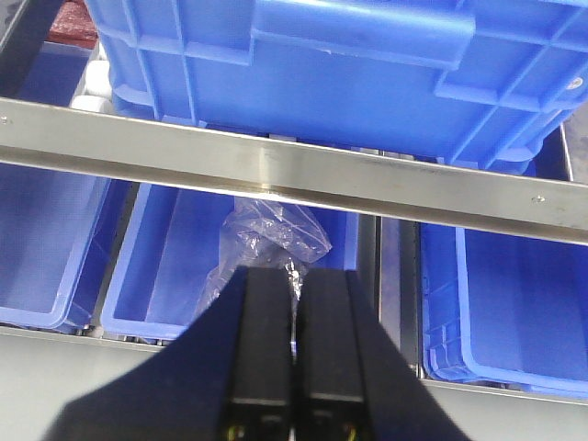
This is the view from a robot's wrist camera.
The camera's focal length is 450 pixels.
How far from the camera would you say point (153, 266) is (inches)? 29.3 inches.
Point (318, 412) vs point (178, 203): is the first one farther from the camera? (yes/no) No.
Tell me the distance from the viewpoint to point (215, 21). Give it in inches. 10.4 inches.
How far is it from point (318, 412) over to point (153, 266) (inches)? 27.9 inches.
